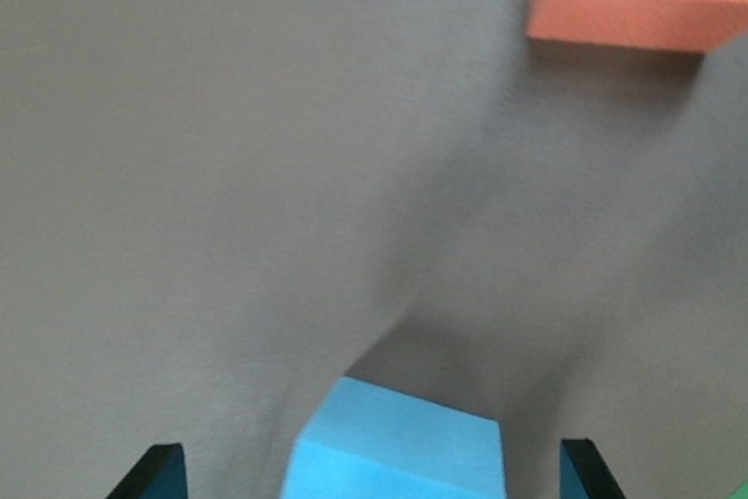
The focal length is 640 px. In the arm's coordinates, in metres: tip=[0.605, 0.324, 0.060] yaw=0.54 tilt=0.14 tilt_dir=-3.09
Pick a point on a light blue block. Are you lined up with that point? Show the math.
Light blue block: at (396, 496)
Going straight down, the gripper lands at: (406, 379)
Gap right in the picture ≈ 0.005 m
Gap up in the picture ≈ -0.015 m
Picture right, in the arm's axes = (cos(yaw), sin(yaw)) = (cos(0.54), sin(0.54)) = (0.858, 0.514)
Picture up, in the arm's axes = (-sin(yaw), cos(yaw)) = (-0.514, 0.858)
Move = gap right · picture right + gap up · picture up = 0.005 · (0.858, 0.514) + (-0.015) · (-0.514, 0.858) = (0.012, -0.010) m
Target = tip + move = (0.605, 0.324) + (0.012, -0.010) = (0.617, 0.314) m
Length of the move = √(0.012² + (-0.010)²) = 0.016 m
Lined up (within 0.02 m)? 0.016 < 0.02, so yes
